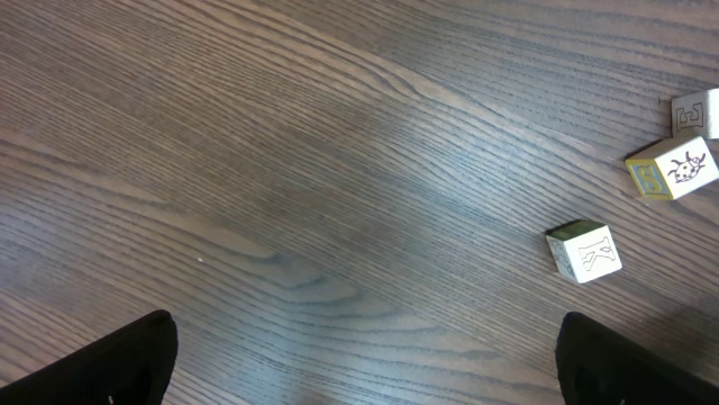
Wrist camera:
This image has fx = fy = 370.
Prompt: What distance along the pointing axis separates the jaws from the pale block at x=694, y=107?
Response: Roughly 16.5 cm

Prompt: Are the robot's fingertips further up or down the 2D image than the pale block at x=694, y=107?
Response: Down

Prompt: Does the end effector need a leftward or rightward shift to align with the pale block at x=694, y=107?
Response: Right

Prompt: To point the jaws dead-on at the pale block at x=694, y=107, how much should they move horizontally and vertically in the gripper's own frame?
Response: 21.4 cm right, then 2.5 cm up

